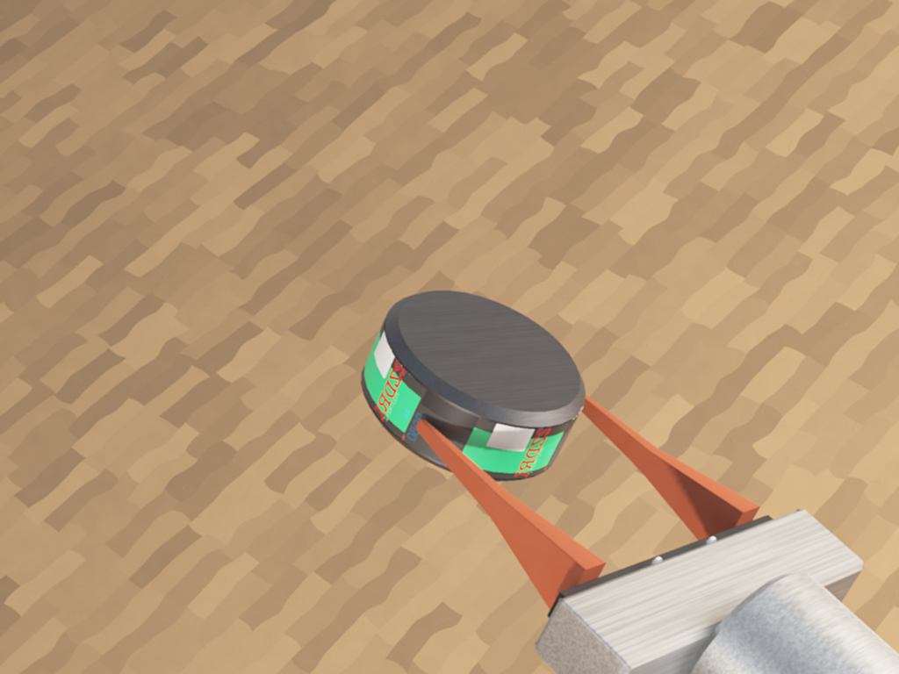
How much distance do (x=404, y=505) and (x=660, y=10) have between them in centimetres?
86.4

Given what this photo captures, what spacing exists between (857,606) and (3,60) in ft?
4.70

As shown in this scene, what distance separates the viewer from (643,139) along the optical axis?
2660 millimetres

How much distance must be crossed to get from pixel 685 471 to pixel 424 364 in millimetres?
114

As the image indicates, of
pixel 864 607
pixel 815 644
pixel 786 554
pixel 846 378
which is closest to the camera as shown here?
pixel 815 644

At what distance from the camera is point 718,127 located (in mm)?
2658

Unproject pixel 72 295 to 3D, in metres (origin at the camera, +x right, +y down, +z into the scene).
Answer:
(-0.467, -0.052, 2.592)

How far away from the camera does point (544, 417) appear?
2.613 ft

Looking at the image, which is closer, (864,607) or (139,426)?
(864,607)

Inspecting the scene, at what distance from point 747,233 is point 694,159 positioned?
0.476 ft

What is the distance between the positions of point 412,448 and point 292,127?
198.2cm

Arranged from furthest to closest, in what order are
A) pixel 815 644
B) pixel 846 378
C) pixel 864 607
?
pixel 846 378
pixel 864 607
pixel 815 644

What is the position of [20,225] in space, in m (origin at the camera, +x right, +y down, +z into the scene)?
(-0.550, -0.143, 2.684)

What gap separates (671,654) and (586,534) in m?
1.56

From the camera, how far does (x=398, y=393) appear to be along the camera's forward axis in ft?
2.62

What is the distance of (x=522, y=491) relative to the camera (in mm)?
2319

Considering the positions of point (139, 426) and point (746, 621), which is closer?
point (746, 621)

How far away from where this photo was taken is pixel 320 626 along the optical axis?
223.2 centimetres

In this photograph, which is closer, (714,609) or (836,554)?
(714,609)

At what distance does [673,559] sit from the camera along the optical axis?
0.76 m

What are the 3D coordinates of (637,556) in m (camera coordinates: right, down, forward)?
(0.202, 0.236, 2.245)

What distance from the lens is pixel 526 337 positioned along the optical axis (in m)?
0.84

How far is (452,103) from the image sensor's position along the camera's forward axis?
274.3 centimetres
